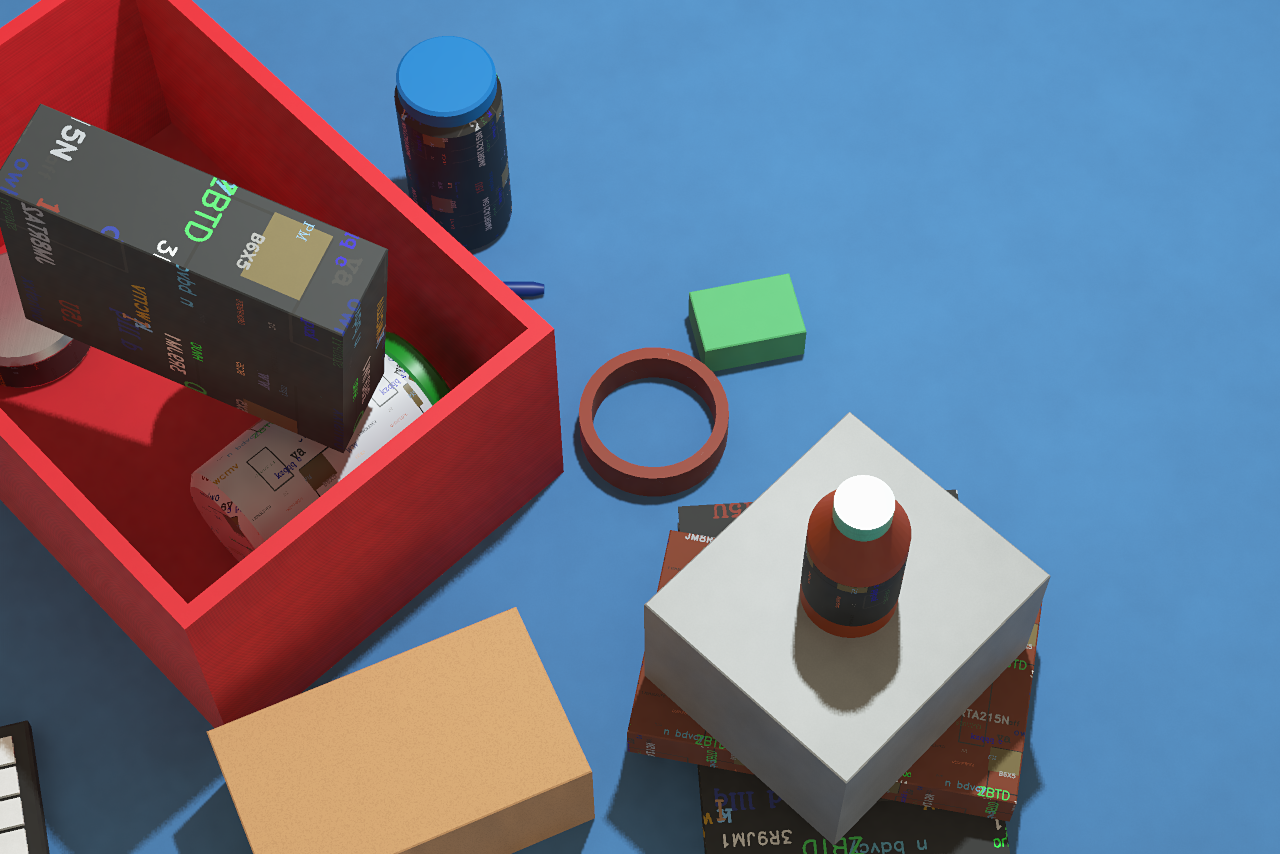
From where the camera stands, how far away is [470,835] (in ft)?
4.320

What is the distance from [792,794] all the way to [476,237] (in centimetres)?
43.9

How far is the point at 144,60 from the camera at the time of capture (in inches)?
60.76

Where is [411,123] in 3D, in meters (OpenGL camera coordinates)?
(-0.137, 0.181, -1.452)

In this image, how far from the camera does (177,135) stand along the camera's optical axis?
1.605 m

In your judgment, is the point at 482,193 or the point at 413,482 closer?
the point at 413,482

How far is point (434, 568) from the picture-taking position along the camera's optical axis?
1440mm

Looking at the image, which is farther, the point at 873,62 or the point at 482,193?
the point at 873,62

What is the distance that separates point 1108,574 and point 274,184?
0.568m

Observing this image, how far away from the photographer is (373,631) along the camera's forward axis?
1436 mm

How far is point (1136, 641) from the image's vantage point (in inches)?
56.36

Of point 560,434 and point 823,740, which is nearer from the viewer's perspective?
point 823,740

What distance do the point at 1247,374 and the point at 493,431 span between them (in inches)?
19.17

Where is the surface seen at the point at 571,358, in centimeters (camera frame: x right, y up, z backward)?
(-4.3, 4.3, -152.6)

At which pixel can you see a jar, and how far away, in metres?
(455, 138), 1.450 metres

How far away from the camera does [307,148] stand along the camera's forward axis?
142.8 cm

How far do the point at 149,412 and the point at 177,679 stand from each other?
0.193 m

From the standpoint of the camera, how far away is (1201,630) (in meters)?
1.435
